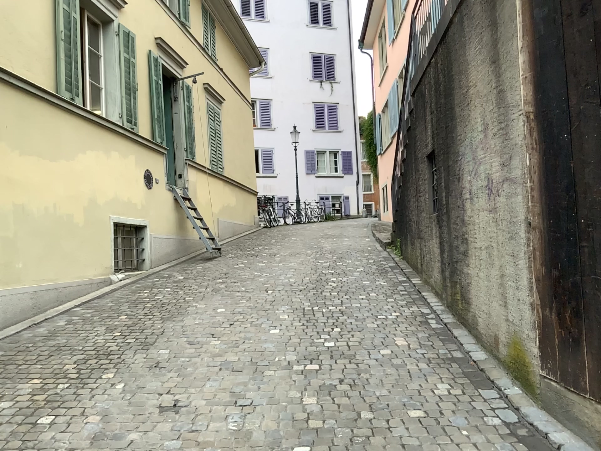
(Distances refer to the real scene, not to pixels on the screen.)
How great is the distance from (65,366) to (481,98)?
3909 millimetres

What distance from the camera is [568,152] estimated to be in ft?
8.68

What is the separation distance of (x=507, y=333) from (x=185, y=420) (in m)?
2.25

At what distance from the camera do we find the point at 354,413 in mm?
3121

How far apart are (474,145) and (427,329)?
5.92 ft

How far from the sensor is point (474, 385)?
3.50 meters

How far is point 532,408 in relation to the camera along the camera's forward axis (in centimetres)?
306

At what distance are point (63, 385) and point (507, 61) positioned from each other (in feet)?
12.6

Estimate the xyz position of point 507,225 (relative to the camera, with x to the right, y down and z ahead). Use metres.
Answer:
(1.44, 0.00, 3.40)

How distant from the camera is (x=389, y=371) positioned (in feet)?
12.4

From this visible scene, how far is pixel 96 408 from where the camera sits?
323 cm

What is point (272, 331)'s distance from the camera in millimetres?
4855

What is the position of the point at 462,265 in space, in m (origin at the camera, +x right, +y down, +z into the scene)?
(1.54, 0.37, 4.59)

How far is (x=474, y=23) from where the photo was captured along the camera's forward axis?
157 inches

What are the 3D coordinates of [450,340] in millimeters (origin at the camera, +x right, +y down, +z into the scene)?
(1387, 1026, 4457)

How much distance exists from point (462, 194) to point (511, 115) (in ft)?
4.34

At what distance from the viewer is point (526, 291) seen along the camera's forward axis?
3160mm
